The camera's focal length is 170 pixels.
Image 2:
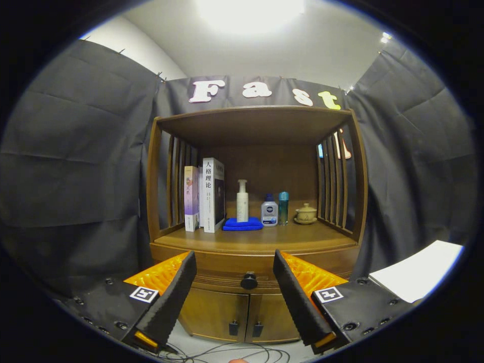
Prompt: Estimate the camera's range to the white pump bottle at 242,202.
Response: 59.8 cm

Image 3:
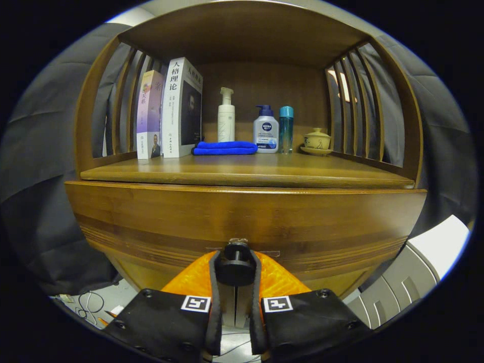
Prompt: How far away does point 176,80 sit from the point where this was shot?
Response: 25.8 cm

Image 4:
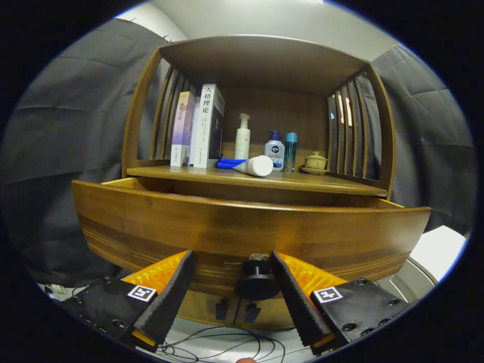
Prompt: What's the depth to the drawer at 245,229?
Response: 13.3 cm

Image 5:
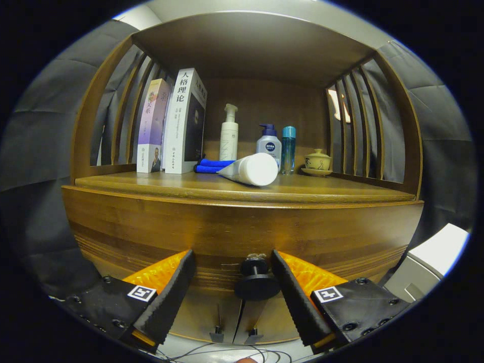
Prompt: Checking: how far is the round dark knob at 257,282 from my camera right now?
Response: 10.4 cm

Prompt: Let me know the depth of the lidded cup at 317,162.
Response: 39.3 cm

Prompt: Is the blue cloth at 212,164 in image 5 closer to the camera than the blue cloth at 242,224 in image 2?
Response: Yes

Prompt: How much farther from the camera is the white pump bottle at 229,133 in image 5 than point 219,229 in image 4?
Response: 24.9 cm

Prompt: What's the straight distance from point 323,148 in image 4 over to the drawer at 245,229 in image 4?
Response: 56.9 cm

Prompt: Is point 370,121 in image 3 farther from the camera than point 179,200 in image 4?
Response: Yes

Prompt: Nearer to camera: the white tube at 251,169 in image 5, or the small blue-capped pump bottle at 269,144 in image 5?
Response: The white tube

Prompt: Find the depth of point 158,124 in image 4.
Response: 36.6 cm

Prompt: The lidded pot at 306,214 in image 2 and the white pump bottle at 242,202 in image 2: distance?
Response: 24.2 cm

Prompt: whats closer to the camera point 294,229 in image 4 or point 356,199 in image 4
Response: Point 294,229 in image 4

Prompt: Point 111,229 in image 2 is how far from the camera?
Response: 65.1 cm

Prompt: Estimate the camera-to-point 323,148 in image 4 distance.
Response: 57.1 cm

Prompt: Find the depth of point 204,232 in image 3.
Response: 16.8 cm

